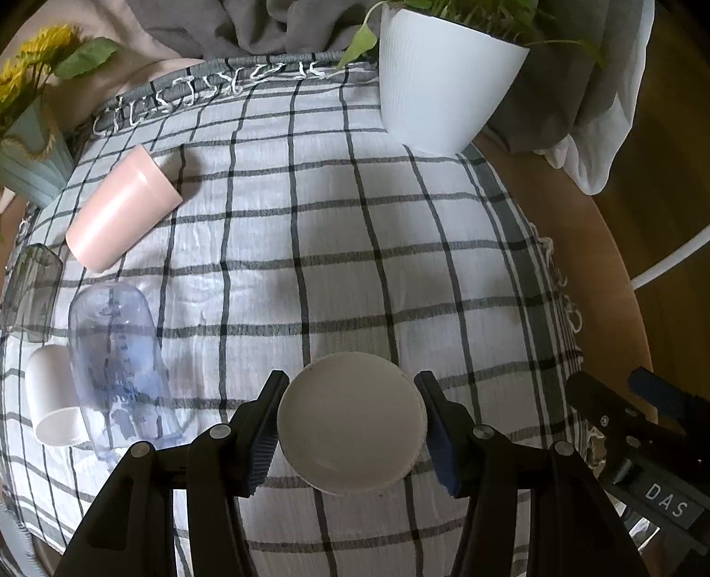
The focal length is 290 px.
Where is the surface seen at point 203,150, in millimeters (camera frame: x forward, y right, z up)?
(259, -166, 155)

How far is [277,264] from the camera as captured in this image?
0.703ft

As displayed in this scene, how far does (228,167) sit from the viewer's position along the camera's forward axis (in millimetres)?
252

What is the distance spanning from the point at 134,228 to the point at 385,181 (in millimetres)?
231

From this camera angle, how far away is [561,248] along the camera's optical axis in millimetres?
256

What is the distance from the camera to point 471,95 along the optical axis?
20.0 cm

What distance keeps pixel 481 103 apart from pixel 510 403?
10.37 inches

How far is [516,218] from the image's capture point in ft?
0.808

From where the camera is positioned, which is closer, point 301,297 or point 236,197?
point 301,297

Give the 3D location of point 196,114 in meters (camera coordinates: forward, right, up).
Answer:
(0.291, -0.211, 0.238)

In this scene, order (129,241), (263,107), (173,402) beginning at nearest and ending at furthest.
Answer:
(173,402)
(129,241)
(263,107)

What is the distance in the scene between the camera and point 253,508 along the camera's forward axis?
0.141 m

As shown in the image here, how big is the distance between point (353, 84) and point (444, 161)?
180 mm

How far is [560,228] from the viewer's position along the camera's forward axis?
10.56 inches

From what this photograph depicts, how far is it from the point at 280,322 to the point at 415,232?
130 mm

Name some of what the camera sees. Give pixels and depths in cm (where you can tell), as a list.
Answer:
- white plant pot (443,90): 20.1 cm
- houndstooth paper cup (350,436): 8.2 cm
- white cup (56,403)
- clear cup (117,357)
- sunflower vase (23,156)
- pink cup (121,212): 17.1 cm

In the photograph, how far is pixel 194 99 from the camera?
0.300 meters

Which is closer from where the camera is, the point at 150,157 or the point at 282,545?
the point at 282,545
